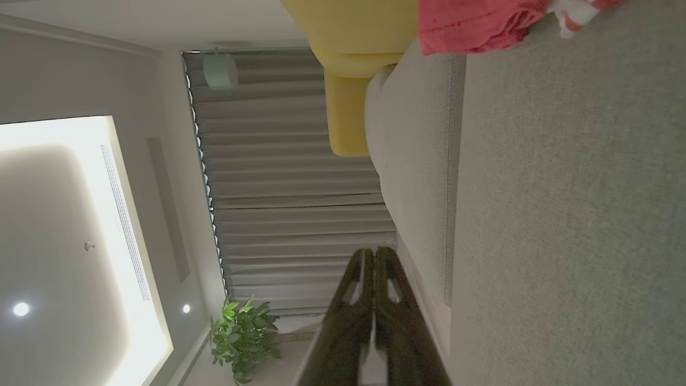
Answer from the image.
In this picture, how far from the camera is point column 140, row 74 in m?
3.31 metres
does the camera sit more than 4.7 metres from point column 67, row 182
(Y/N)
N
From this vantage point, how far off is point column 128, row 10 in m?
1.99 metres
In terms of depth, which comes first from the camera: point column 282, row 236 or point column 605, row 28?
Point column 605, row 28
